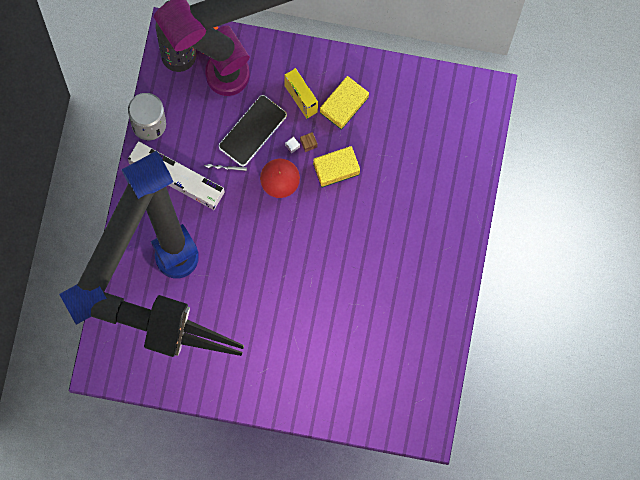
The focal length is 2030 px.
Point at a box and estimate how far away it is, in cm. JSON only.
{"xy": [301, 93], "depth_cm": 426.3}
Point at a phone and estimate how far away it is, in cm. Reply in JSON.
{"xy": [252, 130], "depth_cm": 431.8}
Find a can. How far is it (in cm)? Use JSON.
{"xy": [147, 116], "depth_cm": 421.6}
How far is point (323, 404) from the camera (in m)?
4.193
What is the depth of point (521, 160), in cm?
519.8
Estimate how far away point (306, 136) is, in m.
4.296
